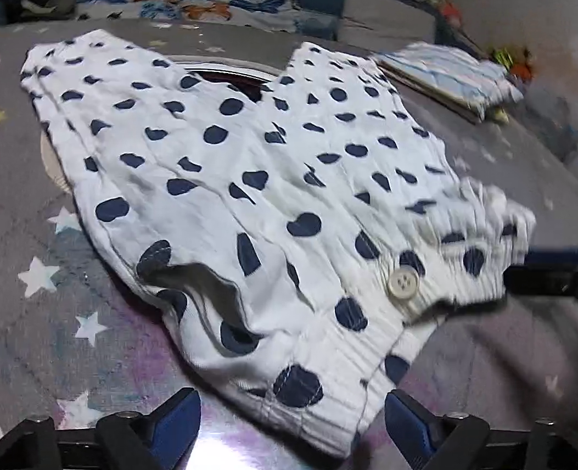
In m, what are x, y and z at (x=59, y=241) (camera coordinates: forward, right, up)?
(0.201, -0.127, 0.001)

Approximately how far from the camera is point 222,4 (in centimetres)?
166.2

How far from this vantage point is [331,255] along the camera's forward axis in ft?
0.73

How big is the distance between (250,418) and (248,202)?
0.12 meters

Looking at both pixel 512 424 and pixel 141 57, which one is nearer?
pixel 512 424

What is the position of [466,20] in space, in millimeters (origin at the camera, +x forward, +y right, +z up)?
(2216, 1122, 1441)

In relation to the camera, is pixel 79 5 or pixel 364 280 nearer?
pixel 364 280

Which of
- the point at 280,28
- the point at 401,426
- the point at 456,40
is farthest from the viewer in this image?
the point at 456,40

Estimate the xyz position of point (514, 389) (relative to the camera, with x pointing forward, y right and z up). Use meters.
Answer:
(0.209, 0.139, -0.090)

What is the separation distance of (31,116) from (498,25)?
8.331 feet

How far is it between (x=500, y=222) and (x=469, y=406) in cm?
12.7

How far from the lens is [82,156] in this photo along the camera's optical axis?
25.8cm

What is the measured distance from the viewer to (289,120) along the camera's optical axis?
0.36 meters

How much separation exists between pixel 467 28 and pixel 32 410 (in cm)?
281.5

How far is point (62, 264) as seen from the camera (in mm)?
190

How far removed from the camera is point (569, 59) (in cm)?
158.9

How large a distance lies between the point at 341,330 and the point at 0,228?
0.20 metres

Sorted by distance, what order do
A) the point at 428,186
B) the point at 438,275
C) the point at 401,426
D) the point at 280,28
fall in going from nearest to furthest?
the point at 401,426, the point at 438,275, the point at 428,186, the point at 280,28

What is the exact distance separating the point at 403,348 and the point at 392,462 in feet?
0.20

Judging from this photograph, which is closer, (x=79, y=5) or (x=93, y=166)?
(x=93, y=166)

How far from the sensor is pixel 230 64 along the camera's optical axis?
45.3cm

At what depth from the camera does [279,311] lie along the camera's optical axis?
180 mm

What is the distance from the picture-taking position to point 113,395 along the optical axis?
0.15 meters
